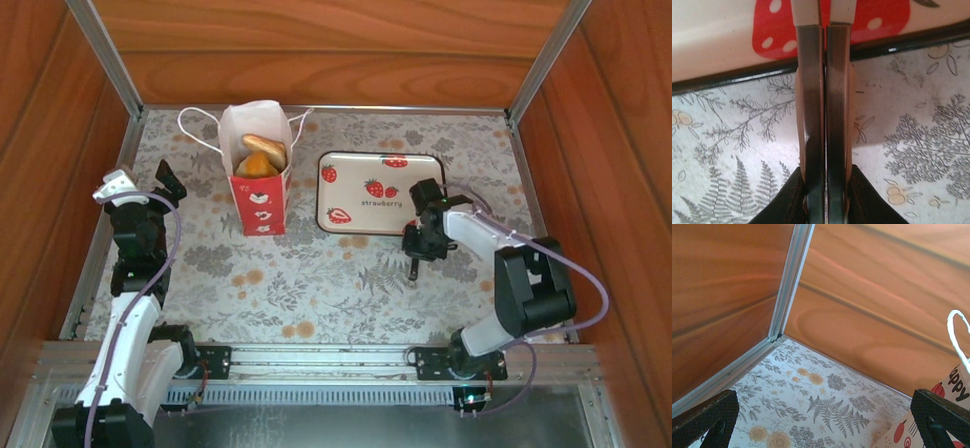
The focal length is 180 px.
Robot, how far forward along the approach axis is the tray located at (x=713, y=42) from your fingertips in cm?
2.7 cm
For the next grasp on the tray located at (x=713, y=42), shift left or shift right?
left
